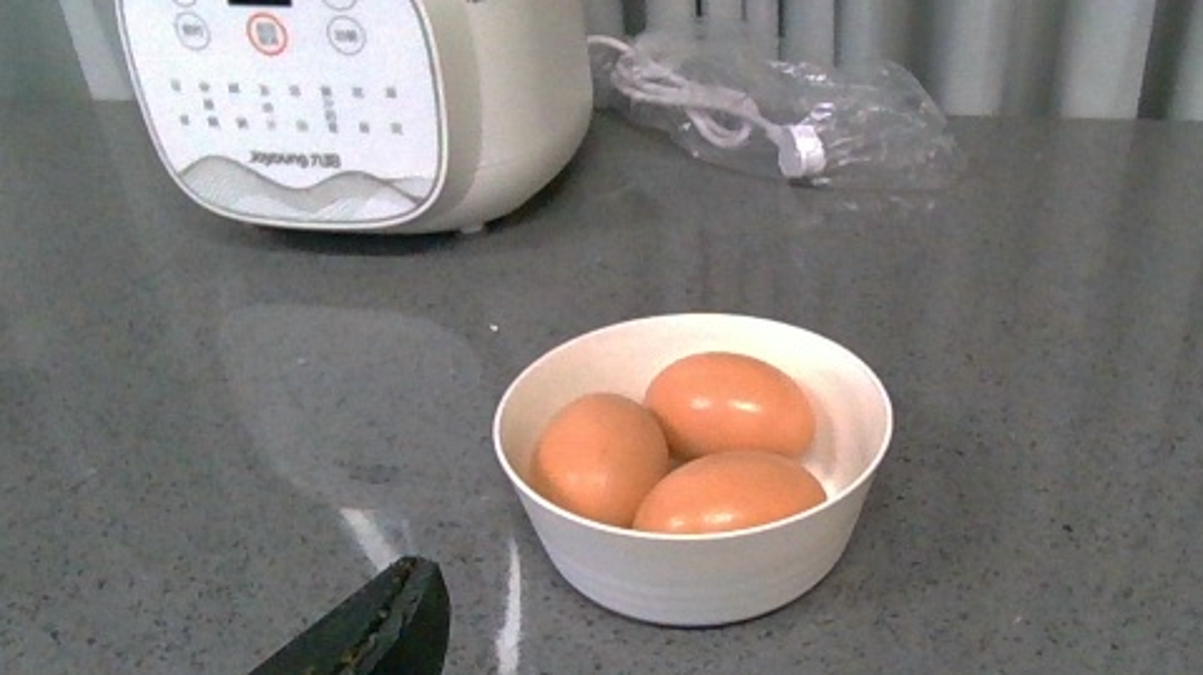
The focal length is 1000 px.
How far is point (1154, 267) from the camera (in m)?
0.503
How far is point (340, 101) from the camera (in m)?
0.454
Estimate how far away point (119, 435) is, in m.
0.374
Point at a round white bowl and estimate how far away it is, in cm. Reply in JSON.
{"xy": [646, 575], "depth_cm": 26.9}
